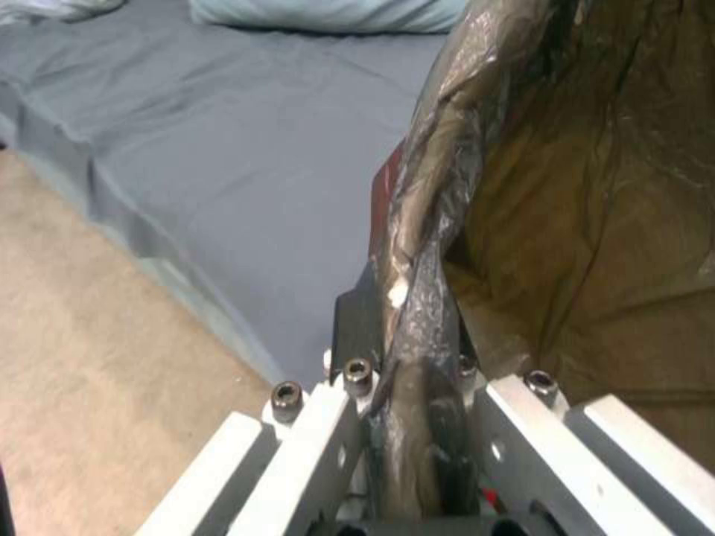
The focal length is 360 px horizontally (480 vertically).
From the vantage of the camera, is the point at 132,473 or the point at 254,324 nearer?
the point at 254,324

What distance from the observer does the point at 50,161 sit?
21.89 inches

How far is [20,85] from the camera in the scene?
628 millimetres

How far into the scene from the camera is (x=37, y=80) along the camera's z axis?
0.639 metres

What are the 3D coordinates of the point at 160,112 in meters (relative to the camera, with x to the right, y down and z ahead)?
(-0.300, -0.184, 0.556)

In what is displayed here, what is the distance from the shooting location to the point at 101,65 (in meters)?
0.672

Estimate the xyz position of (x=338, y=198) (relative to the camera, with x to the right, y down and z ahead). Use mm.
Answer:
(-21, -64, 422)

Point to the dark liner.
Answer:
(424, 245)

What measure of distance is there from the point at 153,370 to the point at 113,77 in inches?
15.67

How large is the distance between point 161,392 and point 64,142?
32.5cm

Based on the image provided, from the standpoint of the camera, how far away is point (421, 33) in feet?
2.455

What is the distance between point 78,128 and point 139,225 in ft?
0.723

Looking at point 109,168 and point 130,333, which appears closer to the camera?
point 109,168

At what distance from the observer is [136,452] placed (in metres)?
0.566

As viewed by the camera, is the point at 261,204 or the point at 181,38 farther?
the point at 181,38

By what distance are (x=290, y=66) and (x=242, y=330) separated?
0.447 meters

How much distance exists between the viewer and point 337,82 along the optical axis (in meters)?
0.613

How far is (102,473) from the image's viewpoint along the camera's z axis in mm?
548
